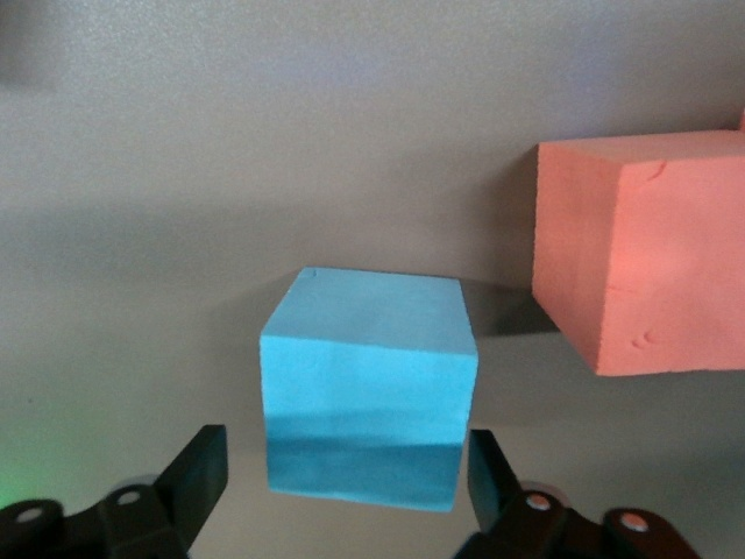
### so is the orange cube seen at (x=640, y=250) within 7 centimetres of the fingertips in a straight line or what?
no

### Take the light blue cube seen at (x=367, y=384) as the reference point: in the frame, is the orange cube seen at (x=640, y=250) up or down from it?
up

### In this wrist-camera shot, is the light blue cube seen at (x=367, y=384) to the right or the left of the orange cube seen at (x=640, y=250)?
left

